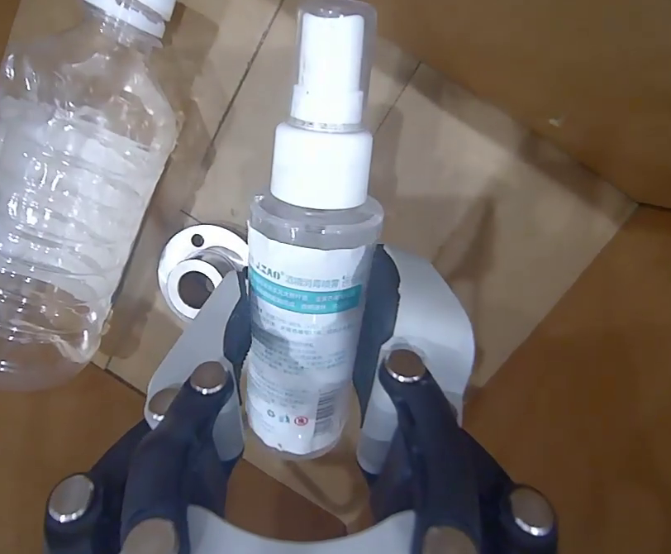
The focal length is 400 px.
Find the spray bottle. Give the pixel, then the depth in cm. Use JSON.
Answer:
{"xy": [312, 224], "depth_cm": 9.3}

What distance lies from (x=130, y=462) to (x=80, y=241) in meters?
0.13

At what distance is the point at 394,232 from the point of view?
175 millimetres

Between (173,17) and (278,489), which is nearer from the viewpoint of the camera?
(173,17)

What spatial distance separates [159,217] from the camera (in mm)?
189

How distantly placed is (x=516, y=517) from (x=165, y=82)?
0.19 meters

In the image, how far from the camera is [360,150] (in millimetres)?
91

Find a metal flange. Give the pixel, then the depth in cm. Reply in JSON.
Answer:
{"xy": [190, 277], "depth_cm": 18.7}

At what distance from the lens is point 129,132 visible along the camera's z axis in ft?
0.51

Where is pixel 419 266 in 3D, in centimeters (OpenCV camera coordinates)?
(2.2, -0.2, 10.8)

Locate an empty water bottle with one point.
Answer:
(52, 191)

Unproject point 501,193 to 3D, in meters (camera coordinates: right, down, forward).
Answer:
(0.068, -0.034, 0.167)

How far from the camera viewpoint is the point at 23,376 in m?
0.17

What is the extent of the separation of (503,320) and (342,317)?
10.7 cm

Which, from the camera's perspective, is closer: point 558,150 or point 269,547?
point 269,547

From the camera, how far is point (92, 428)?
0.642ft

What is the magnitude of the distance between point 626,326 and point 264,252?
0.13m

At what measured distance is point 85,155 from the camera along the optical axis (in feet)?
0.50

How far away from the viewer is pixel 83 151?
153mm

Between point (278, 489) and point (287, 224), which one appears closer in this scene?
point (287, 224)
